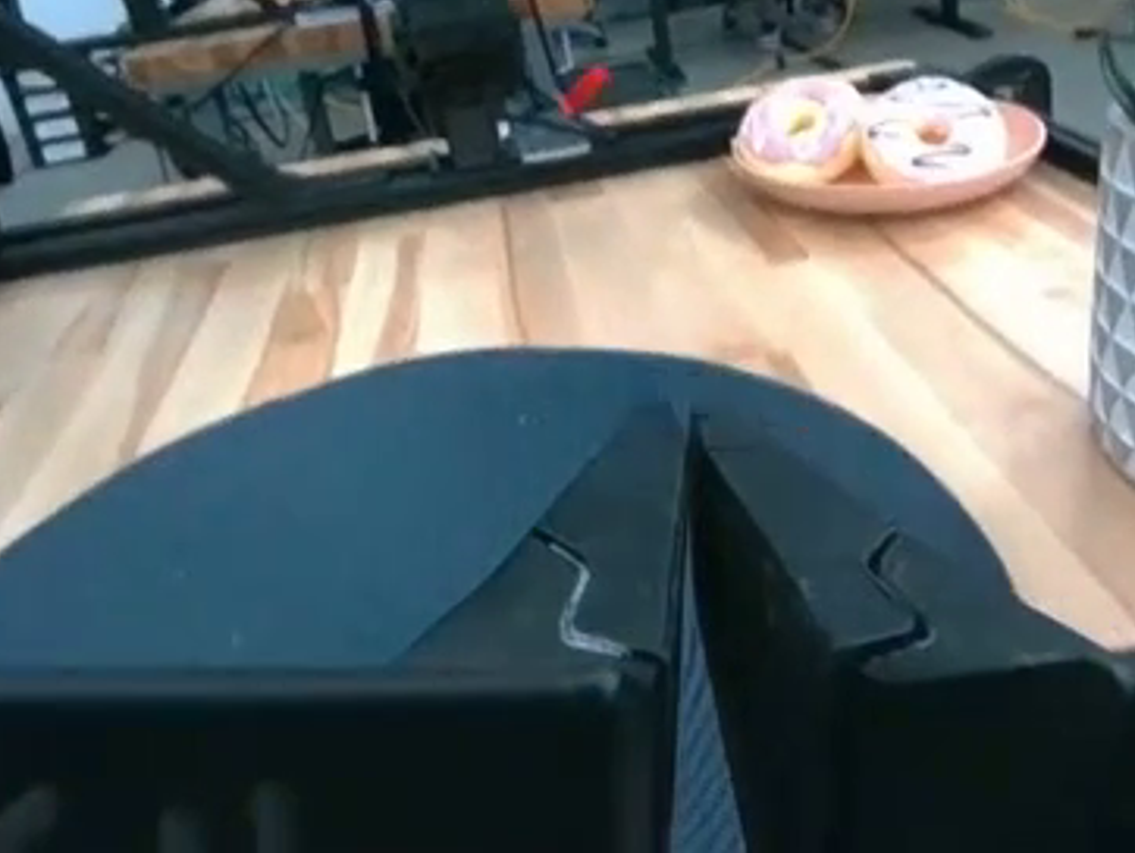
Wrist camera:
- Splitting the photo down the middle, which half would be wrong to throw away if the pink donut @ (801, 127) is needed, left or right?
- Right
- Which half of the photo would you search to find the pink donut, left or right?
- Right
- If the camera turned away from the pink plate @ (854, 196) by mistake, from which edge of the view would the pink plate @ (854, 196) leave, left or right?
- Right
